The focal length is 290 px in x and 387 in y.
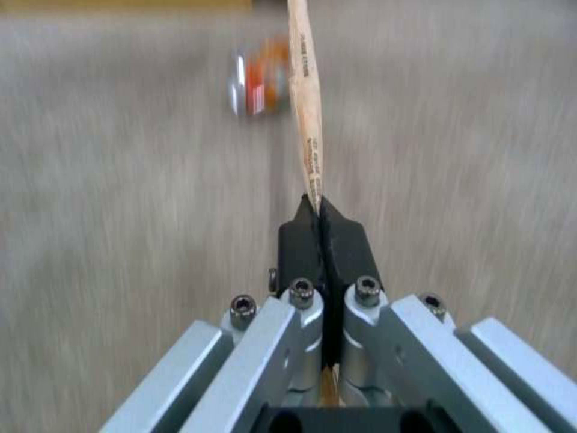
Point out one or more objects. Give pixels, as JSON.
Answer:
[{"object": "stick", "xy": [306, 120]}]

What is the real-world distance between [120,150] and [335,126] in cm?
26.7

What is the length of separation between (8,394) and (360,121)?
374 mm

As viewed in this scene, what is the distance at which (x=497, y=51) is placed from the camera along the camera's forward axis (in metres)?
0.513

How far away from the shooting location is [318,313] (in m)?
0.089

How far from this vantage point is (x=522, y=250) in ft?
0.802

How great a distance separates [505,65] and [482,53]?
47 millimetres

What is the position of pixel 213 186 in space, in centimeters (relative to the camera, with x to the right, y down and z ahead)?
(-8.2, -2.1, 30.7)

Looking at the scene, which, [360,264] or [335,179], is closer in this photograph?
[360,264]

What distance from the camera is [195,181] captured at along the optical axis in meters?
0.312

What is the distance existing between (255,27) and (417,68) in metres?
0.326

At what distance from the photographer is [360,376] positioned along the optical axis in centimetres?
9.4

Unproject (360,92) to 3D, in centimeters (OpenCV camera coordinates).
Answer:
(10.0, -13.1, 42.3)

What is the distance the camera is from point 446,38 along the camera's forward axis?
1.820 feet

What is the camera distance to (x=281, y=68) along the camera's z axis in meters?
0.368

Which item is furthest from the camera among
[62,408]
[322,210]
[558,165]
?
[558,165]

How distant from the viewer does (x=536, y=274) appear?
229mm

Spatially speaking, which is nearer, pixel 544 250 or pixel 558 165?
pixel 544 250
